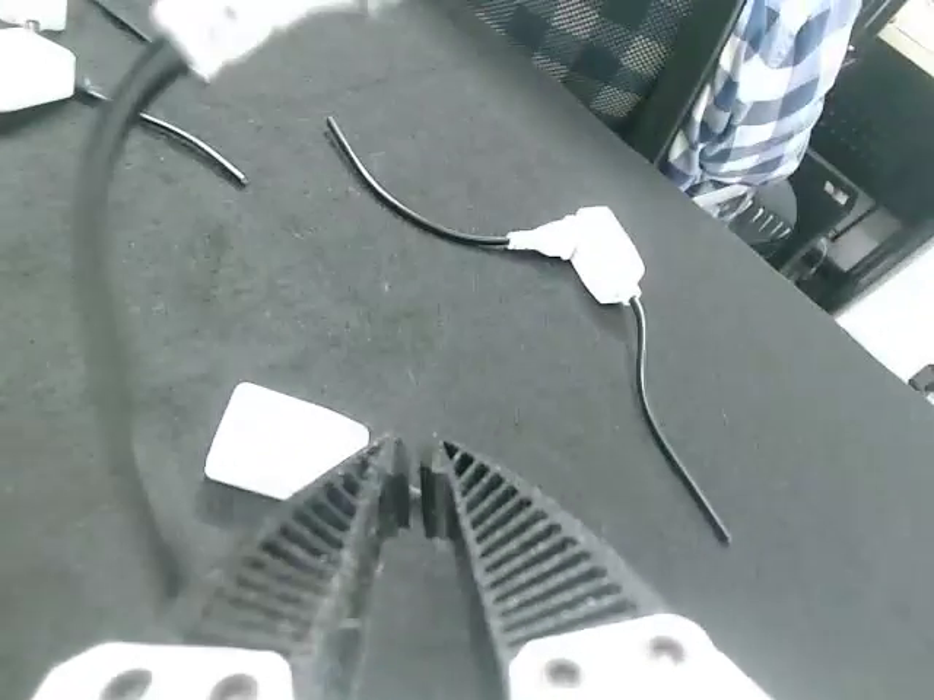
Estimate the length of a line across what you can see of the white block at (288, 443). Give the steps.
Physical size ≈ 3.8 cm
Edges: (271, 498), (303, 401)
Size in the image = √((303 − 271)² + (498 − 401)²) = 102 px
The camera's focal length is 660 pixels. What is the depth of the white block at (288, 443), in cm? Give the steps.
Depth = focal length × physical size ÷ size in the image = 660 × 3.8 ÷ 102 = 24.6 cm
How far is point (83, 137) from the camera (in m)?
0.293
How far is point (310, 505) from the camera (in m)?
0.105
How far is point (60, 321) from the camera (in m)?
0.238
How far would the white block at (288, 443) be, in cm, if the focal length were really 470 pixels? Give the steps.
Depth = focal length × physical size ÷ size in the image = 470 × 3.8 ÷ 102 = 17.5 cm
